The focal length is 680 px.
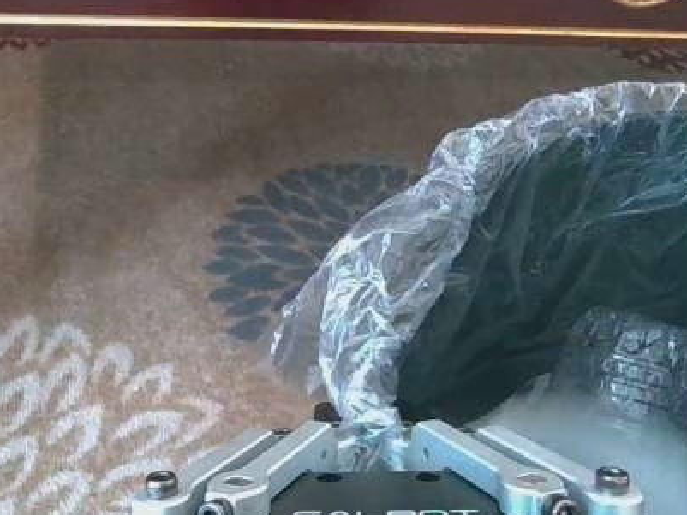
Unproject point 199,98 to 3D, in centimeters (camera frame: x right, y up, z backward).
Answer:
(-19.8, 22.0, -93.1)

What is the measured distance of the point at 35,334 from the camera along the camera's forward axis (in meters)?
0.61

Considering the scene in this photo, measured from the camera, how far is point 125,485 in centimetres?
53.4

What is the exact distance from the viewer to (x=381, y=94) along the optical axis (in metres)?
1.02

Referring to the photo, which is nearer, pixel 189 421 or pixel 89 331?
pixel 189 421

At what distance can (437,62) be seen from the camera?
44.19 inches

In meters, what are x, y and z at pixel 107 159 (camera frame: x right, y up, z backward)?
(-0.284, 0.117, -0.806)

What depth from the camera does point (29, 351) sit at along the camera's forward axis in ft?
1.98

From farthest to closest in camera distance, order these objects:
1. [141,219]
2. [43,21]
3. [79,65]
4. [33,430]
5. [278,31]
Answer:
[79,65]
[141,219]
[33,430]
[278,31]
[43,21]

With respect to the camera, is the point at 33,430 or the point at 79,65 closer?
the point at 33,430

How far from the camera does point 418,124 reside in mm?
980

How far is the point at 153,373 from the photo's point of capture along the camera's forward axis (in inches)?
23.99

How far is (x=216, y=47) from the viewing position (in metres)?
1.04

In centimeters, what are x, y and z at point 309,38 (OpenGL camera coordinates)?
(-2.3, 14.9, -46.1)

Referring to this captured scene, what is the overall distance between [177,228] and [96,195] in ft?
0.34

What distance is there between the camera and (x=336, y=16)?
0.46 meters

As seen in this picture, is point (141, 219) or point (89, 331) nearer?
point (89, 331)

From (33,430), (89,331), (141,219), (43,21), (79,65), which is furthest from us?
(79,65)

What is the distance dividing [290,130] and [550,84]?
0.49m

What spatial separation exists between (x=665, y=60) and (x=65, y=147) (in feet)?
3.56

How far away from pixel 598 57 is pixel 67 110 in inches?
36.35

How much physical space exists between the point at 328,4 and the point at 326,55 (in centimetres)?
64.6

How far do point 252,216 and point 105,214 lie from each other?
163 millimetres
